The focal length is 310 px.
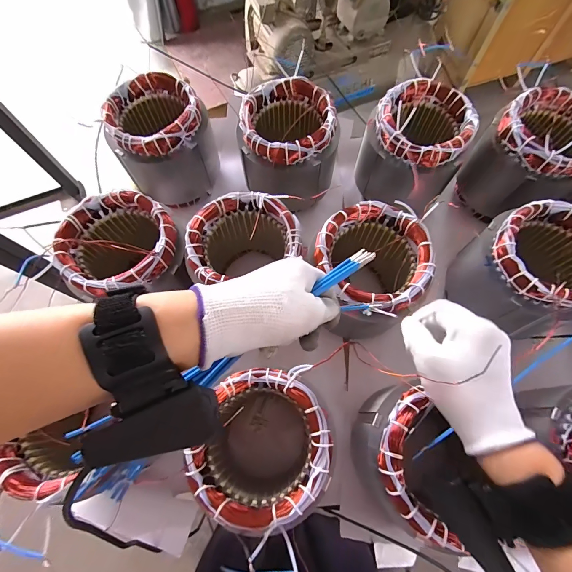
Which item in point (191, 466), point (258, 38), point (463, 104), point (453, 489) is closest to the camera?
point (453, 489)

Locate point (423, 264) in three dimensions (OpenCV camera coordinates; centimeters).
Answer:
(16.0, -2.5, 36.3)

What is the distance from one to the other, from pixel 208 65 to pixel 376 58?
1033 millimetres

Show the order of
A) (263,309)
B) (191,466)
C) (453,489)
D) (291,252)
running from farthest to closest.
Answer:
(291,252), (191,466), (453,489), (263,309)

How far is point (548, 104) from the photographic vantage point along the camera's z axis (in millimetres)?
472

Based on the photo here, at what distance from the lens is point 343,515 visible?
0.392 m

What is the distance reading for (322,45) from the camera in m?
1.386

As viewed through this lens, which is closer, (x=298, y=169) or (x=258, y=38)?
(x=298, y=169)

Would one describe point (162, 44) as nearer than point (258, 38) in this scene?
No

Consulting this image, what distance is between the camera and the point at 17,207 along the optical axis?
52.69 inches

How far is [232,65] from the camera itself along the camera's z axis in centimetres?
200.4

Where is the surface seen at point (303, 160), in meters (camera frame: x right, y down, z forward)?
(0.025, -0.182, 0.453)

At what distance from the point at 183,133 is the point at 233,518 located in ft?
1.550

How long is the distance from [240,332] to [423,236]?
11.21 inches

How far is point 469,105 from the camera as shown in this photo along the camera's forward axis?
17.74 inches

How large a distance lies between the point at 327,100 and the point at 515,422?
451mm

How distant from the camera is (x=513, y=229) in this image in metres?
0.375

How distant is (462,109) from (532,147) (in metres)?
0.109

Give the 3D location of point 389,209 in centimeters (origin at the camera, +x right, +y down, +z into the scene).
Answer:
(12.9, -9.5, 39.0)

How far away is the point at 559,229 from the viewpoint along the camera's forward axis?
415mm

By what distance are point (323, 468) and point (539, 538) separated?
15.6cm

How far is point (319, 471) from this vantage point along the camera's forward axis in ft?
0.951

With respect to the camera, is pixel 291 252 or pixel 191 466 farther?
pixel 291 252
